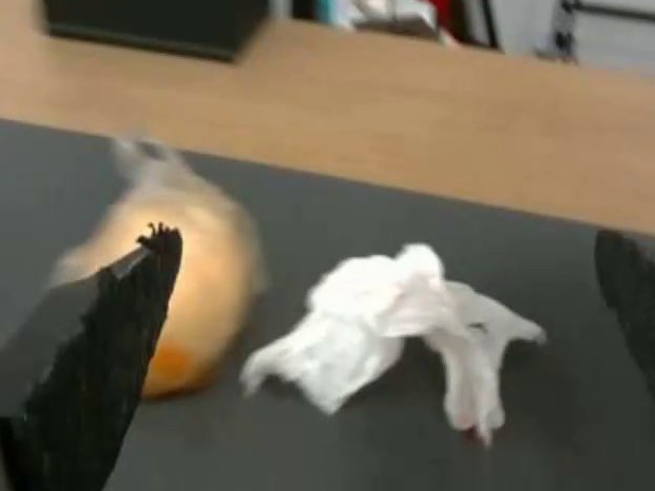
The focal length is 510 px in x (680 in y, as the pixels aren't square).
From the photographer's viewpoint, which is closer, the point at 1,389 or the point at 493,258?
the point at 1,389

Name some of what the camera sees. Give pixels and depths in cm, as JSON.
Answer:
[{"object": "tissue", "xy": [396, 332], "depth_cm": 22.8}, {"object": "lump bag", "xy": [199, 278], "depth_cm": 21.9}]

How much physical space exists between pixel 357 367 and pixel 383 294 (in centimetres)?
3.2

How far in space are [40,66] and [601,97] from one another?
1.705 feet

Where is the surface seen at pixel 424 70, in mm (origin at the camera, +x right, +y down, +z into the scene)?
(95, -129, 498)

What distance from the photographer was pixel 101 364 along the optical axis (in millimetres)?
91

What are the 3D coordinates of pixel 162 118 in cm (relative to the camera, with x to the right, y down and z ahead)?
(-13.0, -7.6, 41.6)

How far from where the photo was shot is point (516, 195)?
35.6 centimetres

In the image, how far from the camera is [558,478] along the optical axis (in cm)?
21.1

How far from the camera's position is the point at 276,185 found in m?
0.349

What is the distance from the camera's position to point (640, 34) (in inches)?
98.91

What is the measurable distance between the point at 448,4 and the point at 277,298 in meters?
2.306

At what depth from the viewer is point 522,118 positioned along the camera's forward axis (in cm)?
43.7

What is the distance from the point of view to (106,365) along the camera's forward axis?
0.092 meters

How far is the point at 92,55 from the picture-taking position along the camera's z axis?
49.7 cm

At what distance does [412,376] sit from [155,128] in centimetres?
26.3

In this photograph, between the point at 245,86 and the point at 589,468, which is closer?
the point at 589,468

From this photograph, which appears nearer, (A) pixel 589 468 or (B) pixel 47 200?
(A) pixel 589 468
